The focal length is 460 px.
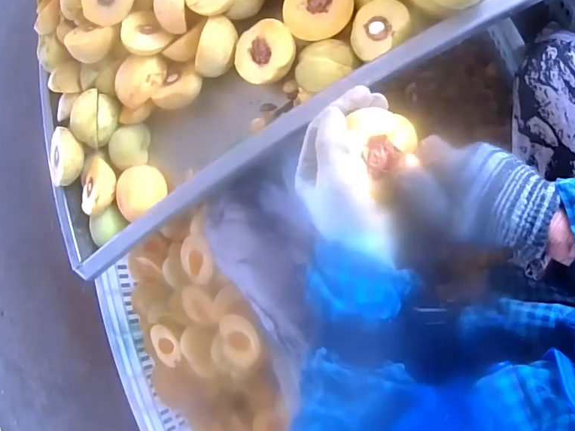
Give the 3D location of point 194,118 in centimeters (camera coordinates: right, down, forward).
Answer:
(-12.1, -11.4, 56.6)

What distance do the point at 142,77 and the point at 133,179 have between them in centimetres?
12.2

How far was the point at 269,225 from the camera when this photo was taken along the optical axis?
47.0 centimetres

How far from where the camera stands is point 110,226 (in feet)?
1.942

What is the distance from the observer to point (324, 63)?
44.0 cm

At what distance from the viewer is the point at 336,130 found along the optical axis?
323 mm

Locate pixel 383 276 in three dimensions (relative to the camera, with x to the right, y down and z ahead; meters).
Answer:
(0.069, 0.045, 0.331)

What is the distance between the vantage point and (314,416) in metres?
0.331

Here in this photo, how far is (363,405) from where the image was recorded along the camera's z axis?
0.309 meters

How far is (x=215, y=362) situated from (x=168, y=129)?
372 millimetres

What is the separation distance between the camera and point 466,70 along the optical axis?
2.418ft

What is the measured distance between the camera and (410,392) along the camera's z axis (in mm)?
303

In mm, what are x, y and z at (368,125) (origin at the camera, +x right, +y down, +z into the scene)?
(58, -66, 333)

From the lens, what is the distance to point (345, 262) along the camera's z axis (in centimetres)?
32.2
